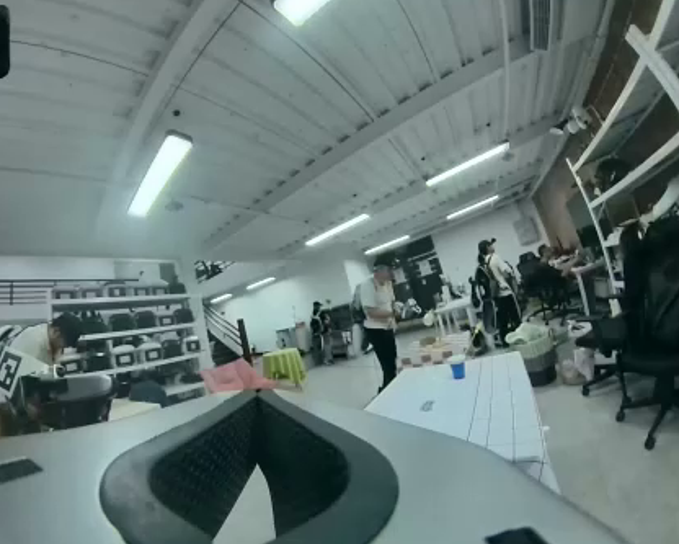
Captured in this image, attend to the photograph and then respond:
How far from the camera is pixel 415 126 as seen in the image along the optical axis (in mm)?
2730

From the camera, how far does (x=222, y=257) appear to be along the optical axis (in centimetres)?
413.5

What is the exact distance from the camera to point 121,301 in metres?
2.253

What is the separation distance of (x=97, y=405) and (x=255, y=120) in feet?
7.522

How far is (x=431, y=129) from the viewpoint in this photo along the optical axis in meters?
2.876

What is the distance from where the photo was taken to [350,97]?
2009mm

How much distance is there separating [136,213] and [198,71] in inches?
58.40

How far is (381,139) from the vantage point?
2455mm

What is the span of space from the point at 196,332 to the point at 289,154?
109.97 inches

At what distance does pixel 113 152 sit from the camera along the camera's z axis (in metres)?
1.398

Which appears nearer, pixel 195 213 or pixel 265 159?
pixel 265 159

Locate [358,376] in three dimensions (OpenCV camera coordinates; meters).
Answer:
(0.381, 1.807, 4.245)

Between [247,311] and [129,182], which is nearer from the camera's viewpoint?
[129,182]

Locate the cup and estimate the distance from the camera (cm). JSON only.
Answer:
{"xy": [459, 371], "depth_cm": 103.0}

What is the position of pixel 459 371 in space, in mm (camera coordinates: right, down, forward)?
(525, 413, 1030)

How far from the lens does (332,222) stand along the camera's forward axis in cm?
509.9

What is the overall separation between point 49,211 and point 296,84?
296.9 cm

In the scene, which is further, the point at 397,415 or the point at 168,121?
the point at 168,121
